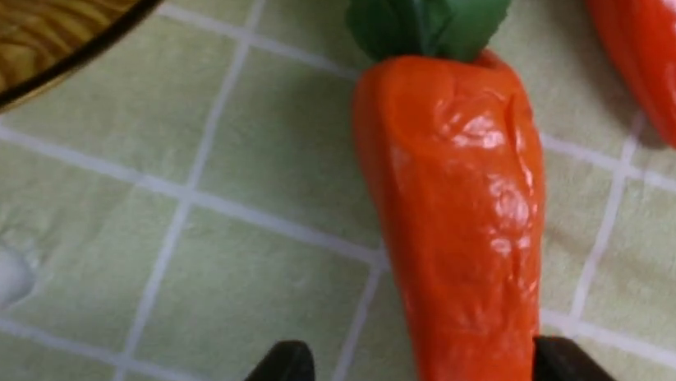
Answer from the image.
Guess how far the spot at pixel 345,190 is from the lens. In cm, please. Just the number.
17.6

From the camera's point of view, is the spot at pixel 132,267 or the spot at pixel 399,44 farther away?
spot at pixel 132,267

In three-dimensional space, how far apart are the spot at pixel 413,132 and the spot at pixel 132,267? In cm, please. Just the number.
7.8

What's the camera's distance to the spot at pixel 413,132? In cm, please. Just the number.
13.8

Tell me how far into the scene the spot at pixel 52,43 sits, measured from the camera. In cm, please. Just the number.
15.4

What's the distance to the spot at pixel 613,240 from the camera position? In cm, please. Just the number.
17.2

